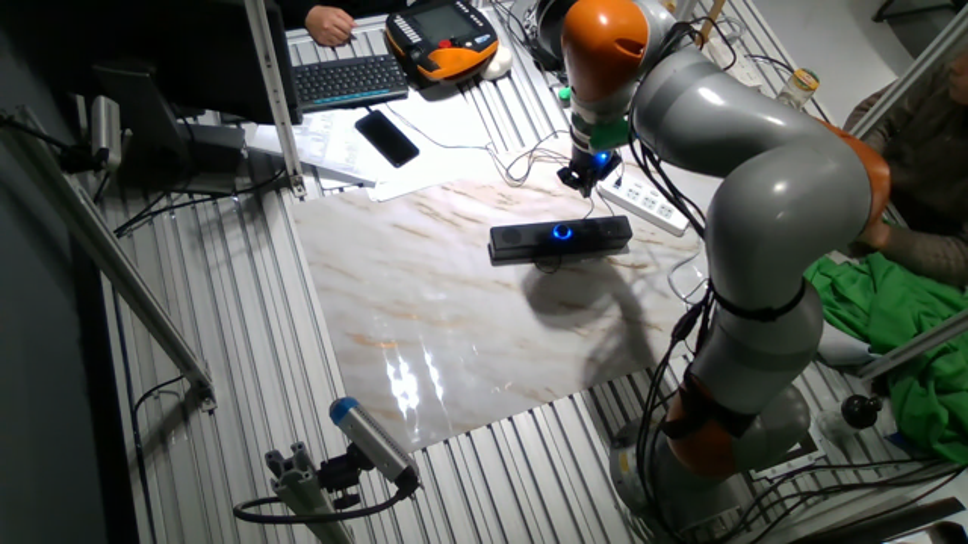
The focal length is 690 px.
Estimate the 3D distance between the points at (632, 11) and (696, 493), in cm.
77.3
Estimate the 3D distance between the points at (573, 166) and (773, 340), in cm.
52.6
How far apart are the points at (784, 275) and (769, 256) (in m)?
0.039
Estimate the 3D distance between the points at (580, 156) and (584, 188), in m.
0.104
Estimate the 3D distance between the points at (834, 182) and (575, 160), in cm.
55.7
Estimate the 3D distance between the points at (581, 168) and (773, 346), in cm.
52.6
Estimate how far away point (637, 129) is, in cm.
92.6
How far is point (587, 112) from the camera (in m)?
1.099
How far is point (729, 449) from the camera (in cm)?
94.0
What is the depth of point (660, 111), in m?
0.873
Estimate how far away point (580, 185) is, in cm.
129.5
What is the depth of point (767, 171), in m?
0.747
